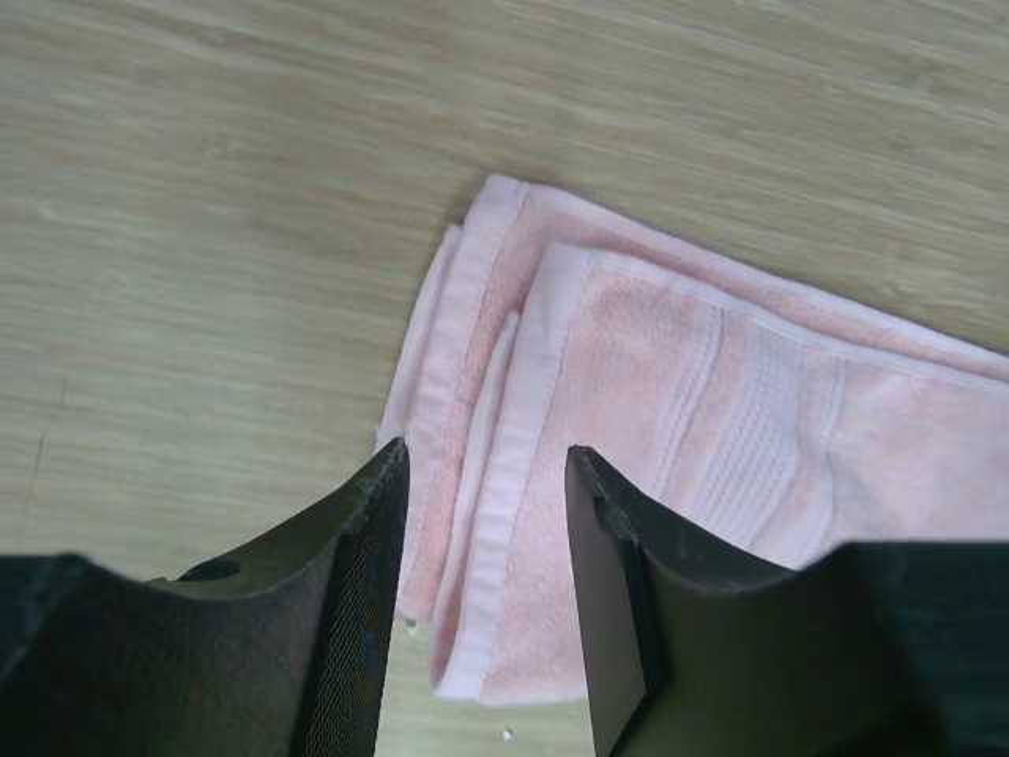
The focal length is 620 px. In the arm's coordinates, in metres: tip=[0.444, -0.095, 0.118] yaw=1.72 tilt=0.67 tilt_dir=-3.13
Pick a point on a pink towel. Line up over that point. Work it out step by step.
Pink towel: pixel (800, 418)
Going straight down, the gripper lands at: (467, 377)
Error right in the image ≈ 0.131 m
Error up in the image ≈ -0.016 m
Image right, in the arm's axes = (cos(yaw), sin(yaw)) = (cos(1.72), sin(1.72)) = (-0.149, 0.989)
Image up, in the arm's axes = (-sin(yaw), cos(yaw)) = (-0.989, -0.149)
Move = error right * image right + error up * image up = 0.131 * (-0.149, 0.989) + (-0.016) * (-0.989, -0.149) = (-0.004, 0.132) m
New position = tip + move = (0.444, -0.095) + (-0.004, 0.132) = (0.440, 0.037) m
Length of the move = sqrt((-0.004)^2 + 0.132^2) = 0.132 m
Already lined up (within 0.02 m)? 0.132 >= 0.02, so no
